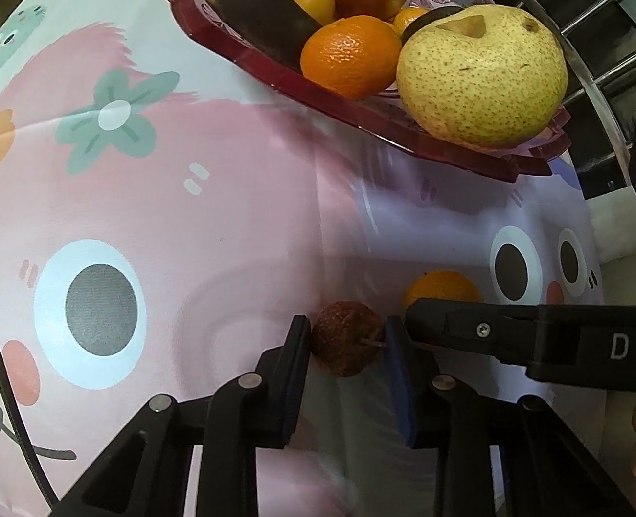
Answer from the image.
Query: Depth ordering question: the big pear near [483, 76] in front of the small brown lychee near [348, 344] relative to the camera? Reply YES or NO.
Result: YES
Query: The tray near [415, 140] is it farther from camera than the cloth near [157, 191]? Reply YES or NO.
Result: NO
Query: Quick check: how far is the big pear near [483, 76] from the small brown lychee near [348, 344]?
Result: 0.107 metres
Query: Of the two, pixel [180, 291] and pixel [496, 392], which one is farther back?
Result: pixel [496, 392]
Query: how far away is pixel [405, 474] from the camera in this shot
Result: 0.133 metres
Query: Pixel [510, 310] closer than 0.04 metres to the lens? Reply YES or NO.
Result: NO
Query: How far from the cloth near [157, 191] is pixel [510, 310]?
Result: 0.153 metres
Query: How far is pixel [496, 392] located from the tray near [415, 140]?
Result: 0.169 metres
